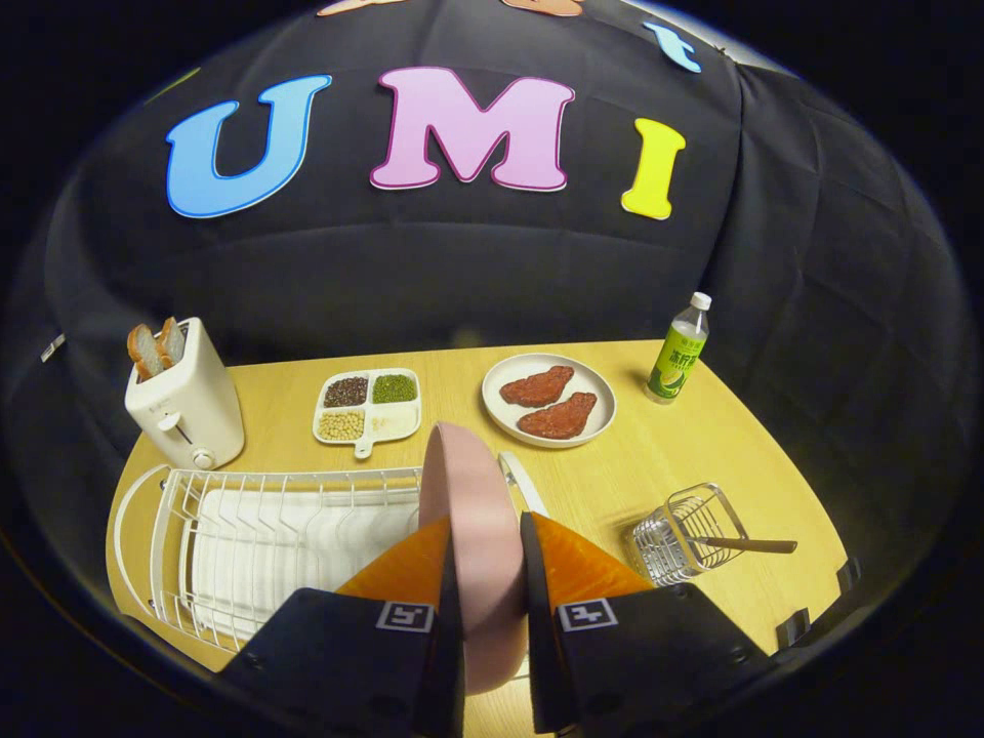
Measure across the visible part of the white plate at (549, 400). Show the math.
True span ≈ 19.9 cm
Edge pixels: (483, 400), (615, 400)
Apparent span = 615 − 483 = 132 px
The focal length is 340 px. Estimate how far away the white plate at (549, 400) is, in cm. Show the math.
Depth = focal length × true span ÷ apparent span = 340 × 19.9 ÷ 132 = 51.3 cm
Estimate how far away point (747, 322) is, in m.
0.741
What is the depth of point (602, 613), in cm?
6.2
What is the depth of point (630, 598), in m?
0.066
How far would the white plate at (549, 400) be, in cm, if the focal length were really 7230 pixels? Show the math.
Depth = focal length × true span ÷ apparent span = 7230 × 19.9 ÷ 132 = 1090.0 cm
